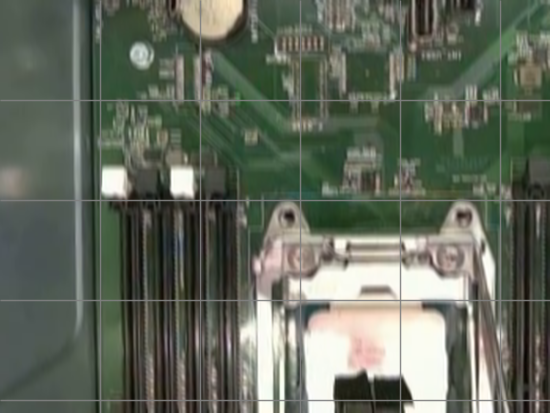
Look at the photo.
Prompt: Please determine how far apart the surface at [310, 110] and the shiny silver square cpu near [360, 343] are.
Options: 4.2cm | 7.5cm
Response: 7.5cm

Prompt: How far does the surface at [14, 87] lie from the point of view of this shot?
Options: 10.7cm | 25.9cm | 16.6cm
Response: 16.6cm

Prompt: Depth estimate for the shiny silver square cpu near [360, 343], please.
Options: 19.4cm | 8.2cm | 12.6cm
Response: 19.4cm

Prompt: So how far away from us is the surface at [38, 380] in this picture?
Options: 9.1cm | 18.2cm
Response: 18.2cm

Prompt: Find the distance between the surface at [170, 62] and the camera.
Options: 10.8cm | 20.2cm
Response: 20.2cm

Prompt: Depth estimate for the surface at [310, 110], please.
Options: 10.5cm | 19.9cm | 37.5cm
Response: 19.9cm

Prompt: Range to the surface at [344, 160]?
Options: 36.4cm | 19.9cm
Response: 19.9cm

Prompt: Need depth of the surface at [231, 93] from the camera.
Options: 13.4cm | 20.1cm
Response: 20.1cm

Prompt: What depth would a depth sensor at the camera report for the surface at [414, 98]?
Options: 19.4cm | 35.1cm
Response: 19.4cm

